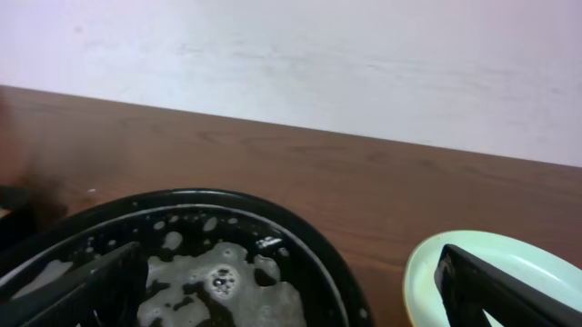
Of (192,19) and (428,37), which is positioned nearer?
(428,37)

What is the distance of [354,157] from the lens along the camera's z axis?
51.8cm

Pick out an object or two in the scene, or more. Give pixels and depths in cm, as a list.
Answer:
- table (291, 162): 49.7 cm
- plate (424, 278): 28.2 cm
- tray (305, 241): 31.8 cm

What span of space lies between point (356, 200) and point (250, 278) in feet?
0.62

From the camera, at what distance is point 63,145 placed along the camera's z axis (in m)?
0.52

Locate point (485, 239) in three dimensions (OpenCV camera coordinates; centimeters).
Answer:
(21.0, 8.2, 31.2)

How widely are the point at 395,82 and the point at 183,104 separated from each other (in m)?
0.46

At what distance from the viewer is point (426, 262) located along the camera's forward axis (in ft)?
0.96

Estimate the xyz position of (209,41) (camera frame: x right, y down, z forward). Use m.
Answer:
(-0.158, -0.243, 0.590)

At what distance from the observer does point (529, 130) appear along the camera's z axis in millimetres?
508

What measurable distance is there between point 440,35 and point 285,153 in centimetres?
32.3

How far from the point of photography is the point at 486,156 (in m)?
0.54

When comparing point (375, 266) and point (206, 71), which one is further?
point (206, 71)

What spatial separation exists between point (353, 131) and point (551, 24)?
339 millimetres

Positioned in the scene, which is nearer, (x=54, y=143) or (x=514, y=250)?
(x=514, y=250)

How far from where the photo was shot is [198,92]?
650 millimetres

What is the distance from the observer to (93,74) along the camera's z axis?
70.7cm

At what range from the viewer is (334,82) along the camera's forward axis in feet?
1.84
